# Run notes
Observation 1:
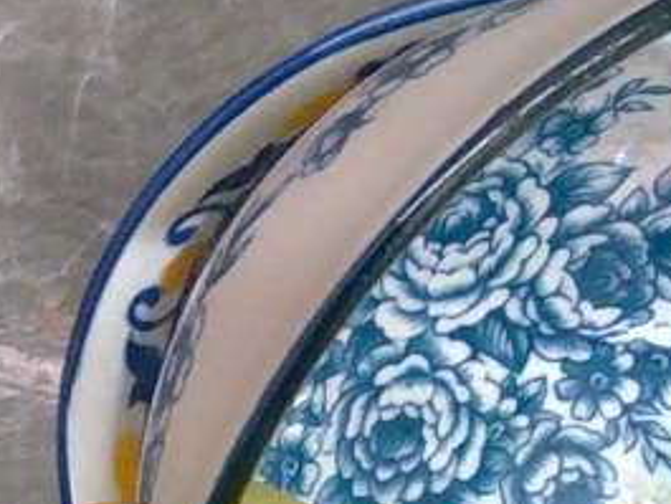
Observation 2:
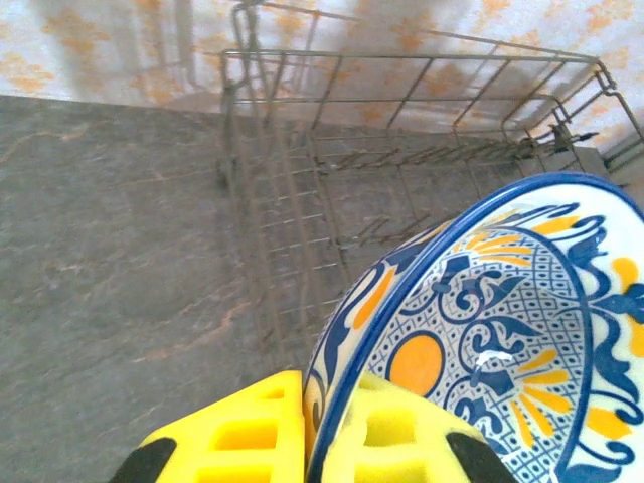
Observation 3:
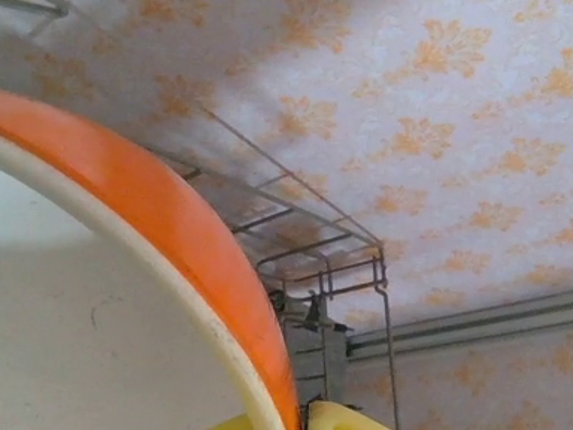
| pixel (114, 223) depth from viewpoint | 0.068 meters |
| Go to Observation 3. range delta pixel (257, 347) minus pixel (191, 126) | -0.408 meters |
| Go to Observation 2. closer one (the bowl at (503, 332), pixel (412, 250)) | pixel (412, 250) |
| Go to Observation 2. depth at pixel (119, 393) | 0.376 meters |
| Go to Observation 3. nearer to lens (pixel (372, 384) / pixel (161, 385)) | pixel (161, 385) |
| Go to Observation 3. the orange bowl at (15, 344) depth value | 0.130 meters |
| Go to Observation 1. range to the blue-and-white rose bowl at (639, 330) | 0.140 meters |
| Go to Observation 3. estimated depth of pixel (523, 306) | 0.710 meters |
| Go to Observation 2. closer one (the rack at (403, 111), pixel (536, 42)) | pixel (536, 42) |
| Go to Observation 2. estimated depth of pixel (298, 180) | 0.519 meters |
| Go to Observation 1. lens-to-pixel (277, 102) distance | 0.130 meters |
